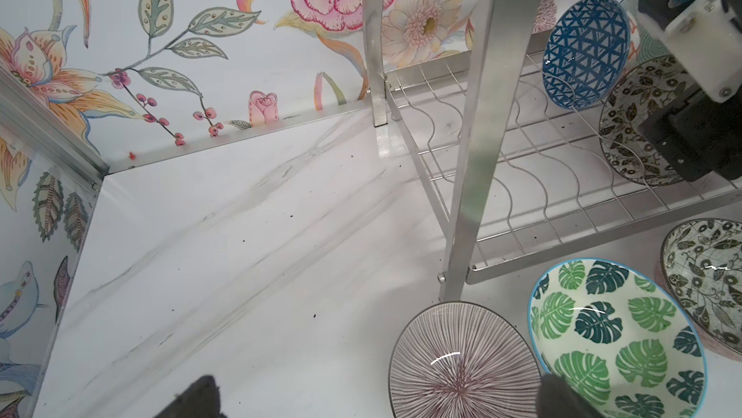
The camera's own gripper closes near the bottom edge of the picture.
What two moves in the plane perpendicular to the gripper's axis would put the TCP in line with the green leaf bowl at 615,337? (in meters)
right 0.214 m; down 0.136 m

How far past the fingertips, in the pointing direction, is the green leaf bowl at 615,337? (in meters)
0.146 m

